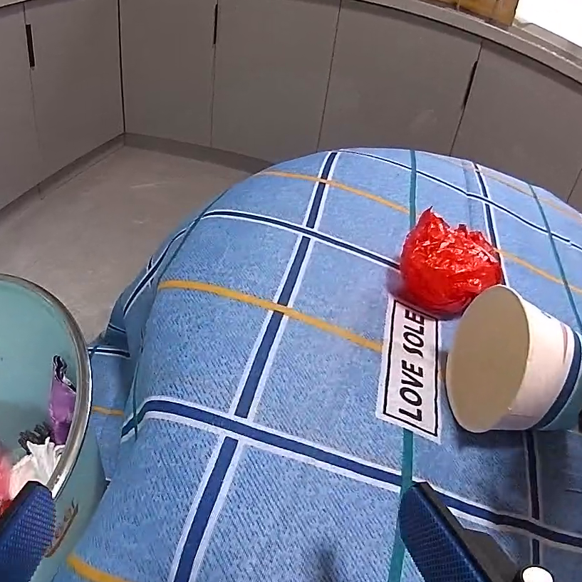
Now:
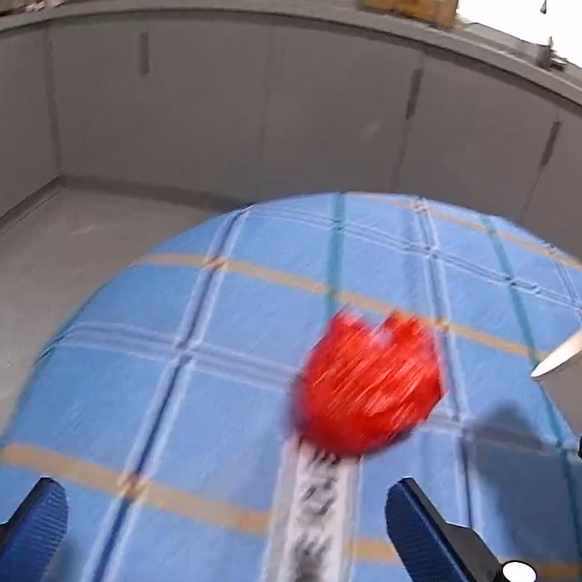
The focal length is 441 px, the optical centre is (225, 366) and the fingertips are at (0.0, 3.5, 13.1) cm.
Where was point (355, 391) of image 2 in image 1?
[441, 259]
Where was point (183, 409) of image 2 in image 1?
[309, 268]
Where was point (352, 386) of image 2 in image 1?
[439, 255]
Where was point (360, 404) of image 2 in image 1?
[445, 267]
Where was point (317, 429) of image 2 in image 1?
[412, 286]
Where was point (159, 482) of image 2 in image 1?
[298, 310]
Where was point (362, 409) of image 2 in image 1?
[447, 269]
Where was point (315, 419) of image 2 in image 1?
[412, 279]
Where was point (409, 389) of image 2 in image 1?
[481, 263]
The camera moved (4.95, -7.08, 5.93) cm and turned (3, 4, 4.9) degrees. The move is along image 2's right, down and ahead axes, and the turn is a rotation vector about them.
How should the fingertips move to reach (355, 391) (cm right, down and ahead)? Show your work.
Match in image 1: (441, 259)
Lens distortion: too large to triangulate
Depth by eye ≈ 18.2 cm
Right of the camera = (x - centre x) * depth / focal length = (355 - 225) * 18.2 / 441 = 5.4 cm
Down from the camera = (y - centre y) * depth / focal length = (391 - 366) * 18.2 / 441 = 1.0 cm
Offset = (right, down, depth) - fingertips = (5.4, 1.0, 18.2) - (0.0, 3.5, 13.1) = (5.4, -2.5, 5.1) cm
If I closed now, would that point be between the fingertips? no
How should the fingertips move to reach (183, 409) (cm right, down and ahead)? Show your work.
Match in image 1: (309, 268)
Lens distortion: small
Corrected for the turn = (309, 268) rotated by (-3, -4, -4.9) degrees = (269, 287)
Parallax in y = 287 - 409 = -122 px
Pixels from centre = 287 - 366 = -79 px
Depth = (focal length * move down - pixels from centre * move ahead) / parallax = (441 * (-7.08) - (-79) * 5.93) / (-122) = (-3122.28 - (-468.47)) / (-122) = -2653.81 / (-122) = 21.8 cm
Right of the camera = (x - centre x) * depth / focal length = (183 - 225) * 21.8 / 441 = -2.1 cm
Down from the camera = (y - centre y) * depth / focal length = (409 - 366) * 21.8 / 441 = 2.1 cm
Offset = (right, down, depth) - fingertips = (-2.1, 2.1, 21.8) - (0.0, 3.5, 13.1) = (-2.1, -1.4, 8.7) cm
If I closed now, would that point be between the fingertips? no
